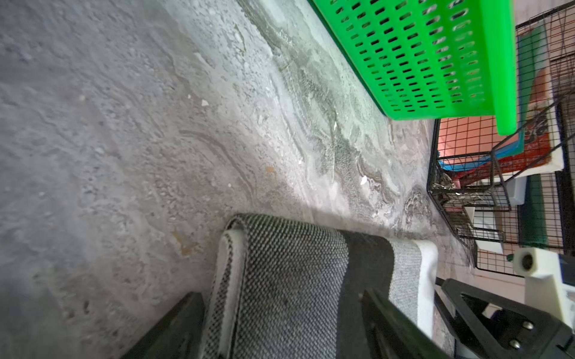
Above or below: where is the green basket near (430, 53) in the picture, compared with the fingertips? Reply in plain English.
The green basket near (430, 53) appears above the fingertips in the picture.
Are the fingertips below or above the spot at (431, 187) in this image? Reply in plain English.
The fingertips appear below the spot at (431, 187) in the image.
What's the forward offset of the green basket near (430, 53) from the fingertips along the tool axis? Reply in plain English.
About 10.4 centimeters along the axis.
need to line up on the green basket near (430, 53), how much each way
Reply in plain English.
Shift it 10.4 centimeters right and 10.1 centimeters up.
